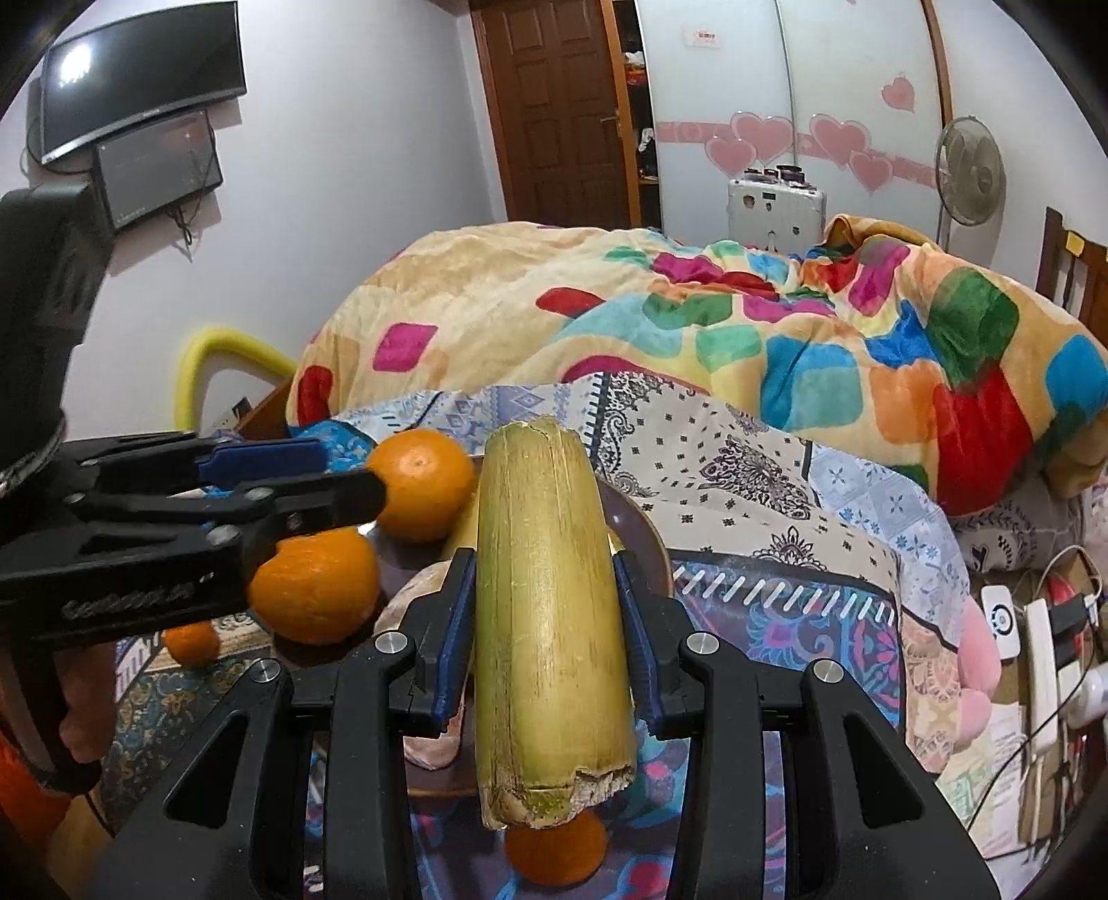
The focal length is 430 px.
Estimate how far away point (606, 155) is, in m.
1.986
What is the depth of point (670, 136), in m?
1.387
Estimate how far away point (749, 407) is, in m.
0.380
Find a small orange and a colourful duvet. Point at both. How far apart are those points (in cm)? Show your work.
Small orange: at (429, 476), depth: about 21.1 cm
Colourful duvet: at (874, 363), depth: about 36.7 cm
Offset in the image plane: about 44.8 cm
Depth offset = 36.7 - 21.1 = 15.6 cm
Total distance = sqrt(offset in the image plane^2 + depth offset^2) = sqrt(44.8^2 + 15.6^2) = 47.4 cm
